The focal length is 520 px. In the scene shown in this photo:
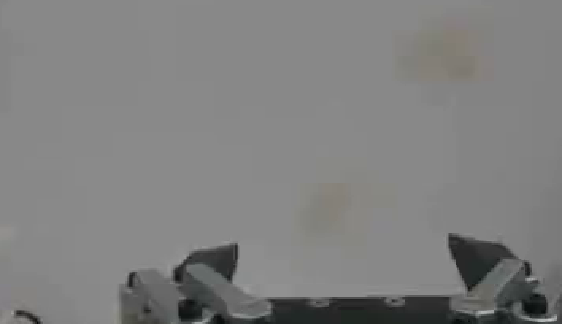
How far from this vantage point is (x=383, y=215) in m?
0.621

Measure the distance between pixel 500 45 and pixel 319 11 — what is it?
216 millimetres

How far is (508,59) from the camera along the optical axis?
58.2 centimetres

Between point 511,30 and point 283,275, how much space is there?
399 millimetres

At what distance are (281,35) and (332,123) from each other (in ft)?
0.391

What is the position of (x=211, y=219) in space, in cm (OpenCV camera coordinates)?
(-8.2, 6.9, 64.5)

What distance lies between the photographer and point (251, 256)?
645 millimetres

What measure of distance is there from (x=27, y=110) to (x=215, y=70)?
0.783ft

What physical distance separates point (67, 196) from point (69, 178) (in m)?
0.022

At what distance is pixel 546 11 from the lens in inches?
22.45

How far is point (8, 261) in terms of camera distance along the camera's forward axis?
0.680 m

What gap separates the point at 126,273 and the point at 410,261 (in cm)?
35.0

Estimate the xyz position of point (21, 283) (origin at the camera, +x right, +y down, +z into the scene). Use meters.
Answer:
(-0.323, 0.151, 0.682)

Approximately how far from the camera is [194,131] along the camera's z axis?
63.3 cm

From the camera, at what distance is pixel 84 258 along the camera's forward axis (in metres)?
0.668

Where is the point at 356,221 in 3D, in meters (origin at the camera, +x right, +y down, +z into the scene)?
(0.092, 0.071, 0.626)

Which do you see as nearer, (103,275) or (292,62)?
(292,62)

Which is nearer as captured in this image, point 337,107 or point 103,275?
point 337,107

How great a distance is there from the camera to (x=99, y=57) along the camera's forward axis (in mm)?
635

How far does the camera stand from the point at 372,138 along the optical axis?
2.005 ft
